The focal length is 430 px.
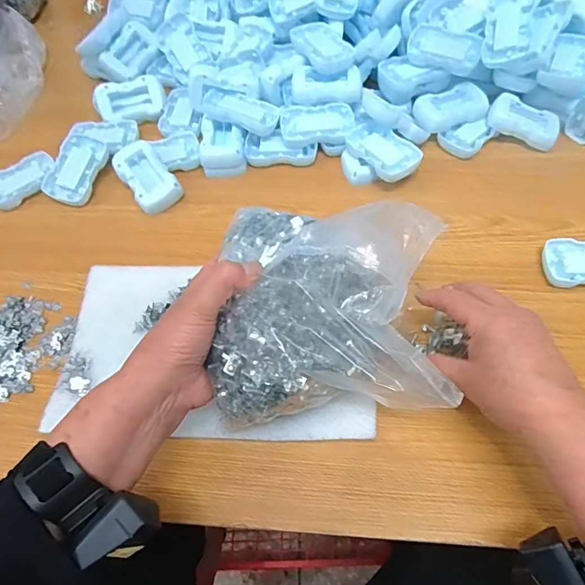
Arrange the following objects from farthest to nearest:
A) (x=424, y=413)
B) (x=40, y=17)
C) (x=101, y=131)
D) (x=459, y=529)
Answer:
(x=40, y=17), (x=101, y=131), (x=424, y=413), (x=459, y=529)

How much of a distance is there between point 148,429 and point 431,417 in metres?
0.24

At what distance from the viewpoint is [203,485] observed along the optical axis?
35.9 cm

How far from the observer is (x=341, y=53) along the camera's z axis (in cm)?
58.9

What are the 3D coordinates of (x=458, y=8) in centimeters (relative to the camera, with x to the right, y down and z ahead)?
(21.3, -35.0, 59.5)

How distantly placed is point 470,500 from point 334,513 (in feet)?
0.38

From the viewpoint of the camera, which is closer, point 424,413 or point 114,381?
point 114,381

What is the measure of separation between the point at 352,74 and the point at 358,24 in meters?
0.12

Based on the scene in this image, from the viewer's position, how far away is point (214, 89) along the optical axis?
1.951 feet

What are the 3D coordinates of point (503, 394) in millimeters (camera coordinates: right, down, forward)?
(145, 71, 278)

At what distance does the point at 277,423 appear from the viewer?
369mm

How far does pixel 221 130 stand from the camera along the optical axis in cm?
59.0

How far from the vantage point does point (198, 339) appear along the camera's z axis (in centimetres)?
31.4

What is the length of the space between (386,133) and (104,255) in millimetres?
363

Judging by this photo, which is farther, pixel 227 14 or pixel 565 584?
pixel 227 14

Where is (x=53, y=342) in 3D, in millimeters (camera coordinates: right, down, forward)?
(-242, 56, 455)

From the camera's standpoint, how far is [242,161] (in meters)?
0.57

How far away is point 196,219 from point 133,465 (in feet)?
1.02

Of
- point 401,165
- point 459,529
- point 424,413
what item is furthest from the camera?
point 401,165

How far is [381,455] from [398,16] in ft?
1.80

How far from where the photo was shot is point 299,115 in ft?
1.91

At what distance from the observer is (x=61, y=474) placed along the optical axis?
26.8 cm
